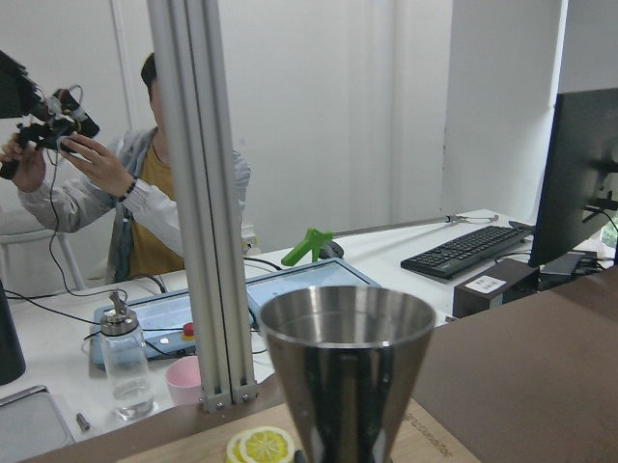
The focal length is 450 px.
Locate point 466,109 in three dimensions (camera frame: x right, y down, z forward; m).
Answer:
(0.794, -0.630, 2.267)

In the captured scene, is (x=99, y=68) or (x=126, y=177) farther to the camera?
(x=99, y=68)

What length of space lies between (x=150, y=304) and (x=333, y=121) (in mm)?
2000

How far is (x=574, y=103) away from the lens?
0.79 m

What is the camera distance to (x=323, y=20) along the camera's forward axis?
252.3 cm

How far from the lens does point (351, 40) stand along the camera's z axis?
262.3cm

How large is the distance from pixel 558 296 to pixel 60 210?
48.81 inches

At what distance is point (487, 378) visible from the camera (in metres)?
0.59

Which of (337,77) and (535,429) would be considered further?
(337,77)

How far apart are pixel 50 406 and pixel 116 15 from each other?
191.7 centimetres

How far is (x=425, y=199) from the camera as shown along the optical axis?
2.45 meters

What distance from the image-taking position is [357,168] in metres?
2.82

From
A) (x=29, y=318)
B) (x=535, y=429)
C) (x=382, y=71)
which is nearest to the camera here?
(x=535, y=429)

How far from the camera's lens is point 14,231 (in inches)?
69.48

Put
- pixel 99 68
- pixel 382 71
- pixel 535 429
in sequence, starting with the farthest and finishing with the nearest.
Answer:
pixel 382 71
pixel 99 68
pixel 535 429

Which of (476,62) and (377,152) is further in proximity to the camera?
(377,152)

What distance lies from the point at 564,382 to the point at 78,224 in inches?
50.82

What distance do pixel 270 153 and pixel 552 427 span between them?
2284 mm

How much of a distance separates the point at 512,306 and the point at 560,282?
311 mm

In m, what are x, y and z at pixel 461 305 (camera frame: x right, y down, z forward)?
(0.315, 0.148, 0.934)

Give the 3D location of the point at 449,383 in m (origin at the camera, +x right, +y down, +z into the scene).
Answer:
(0.182, 0.195, 0.586)

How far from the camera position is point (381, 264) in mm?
1226

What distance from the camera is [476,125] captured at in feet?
7.63
